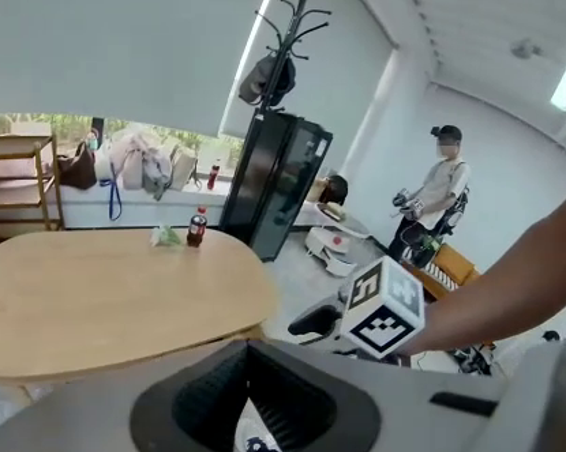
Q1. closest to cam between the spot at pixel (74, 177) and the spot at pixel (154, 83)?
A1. the spot at pixel (74, 177)

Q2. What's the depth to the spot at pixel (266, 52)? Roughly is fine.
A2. 1.26 meters

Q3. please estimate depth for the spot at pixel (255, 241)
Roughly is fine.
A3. 1.39 meters

